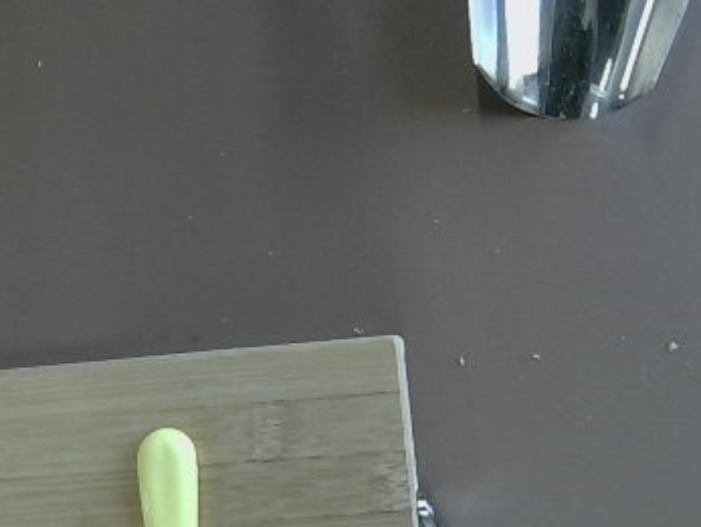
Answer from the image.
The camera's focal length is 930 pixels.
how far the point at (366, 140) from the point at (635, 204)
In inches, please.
4.2 in.
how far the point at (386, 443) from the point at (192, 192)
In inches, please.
5.0 in.
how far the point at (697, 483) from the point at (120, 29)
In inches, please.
11.4 in.
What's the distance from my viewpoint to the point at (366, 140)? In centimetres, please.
36.9 cm.
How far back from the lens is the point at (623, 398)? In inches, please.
13.9 in.
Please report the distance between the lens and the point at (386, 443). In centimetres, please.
35.1 cm.
